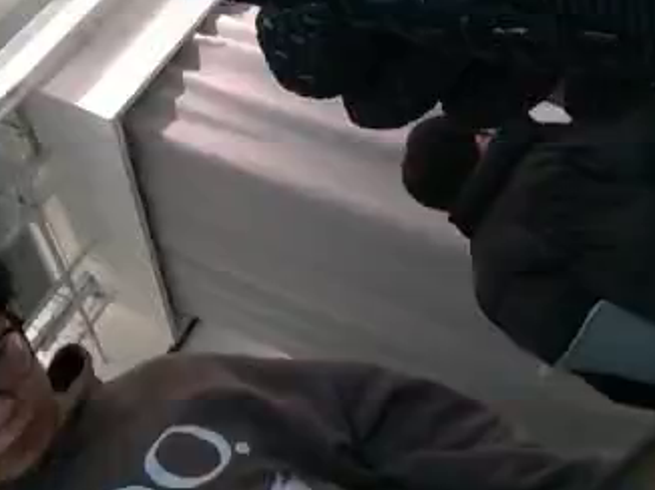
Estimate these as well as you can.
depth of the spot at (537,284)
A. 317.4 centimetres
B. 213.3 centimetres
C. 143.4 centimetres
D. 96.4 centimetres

C

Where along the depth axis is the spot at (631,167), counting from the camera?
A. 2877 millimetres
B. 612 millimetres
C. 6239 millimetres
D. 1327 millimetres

D

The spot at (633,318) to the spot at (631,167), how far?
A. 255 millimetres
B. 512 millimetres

A

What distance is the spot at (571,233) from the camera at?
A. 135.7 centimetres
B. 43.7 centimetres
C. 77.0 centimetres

A

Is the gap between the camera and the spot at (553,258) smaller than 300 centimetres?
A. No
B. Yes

B

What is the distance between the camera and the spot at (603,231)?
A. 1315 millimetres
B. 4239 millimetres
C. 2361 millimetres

A

